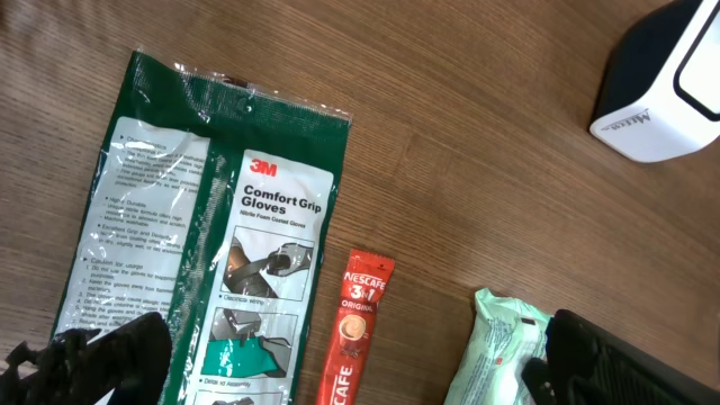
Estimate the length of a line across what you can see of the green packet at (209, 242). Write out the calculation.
True size: about 13.2 cm
Endpoints: (85, 210), (317, 271)
Size in pixels = sqrt((317 - 85)^2 + (271 - 210)^2) = 240 px
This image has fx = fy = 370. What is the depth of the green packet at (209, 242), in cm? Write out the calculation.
Distance from the camera = focal length * true size / size in pixels = 370 * 13.2 / 240 = 20.4 cm
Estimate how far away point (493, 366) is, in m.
0.252
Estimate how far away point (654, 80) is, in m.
0.281
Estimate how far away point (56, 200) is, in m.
0.198
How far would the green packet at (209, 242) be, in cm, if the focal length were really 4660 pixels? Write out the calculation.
Distance from the camera = focal length * true size / size in pixels = 4660 * 13.2 / 240 = 256.3 cm
